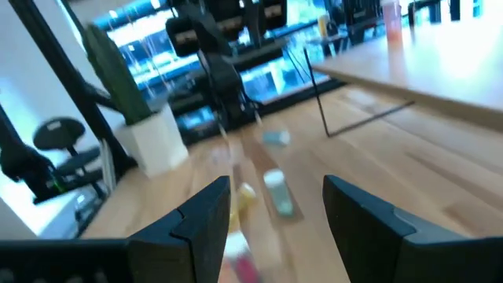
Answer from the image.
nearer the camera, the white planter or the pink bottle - The pink bottle.
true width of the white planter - 12.3 cm.
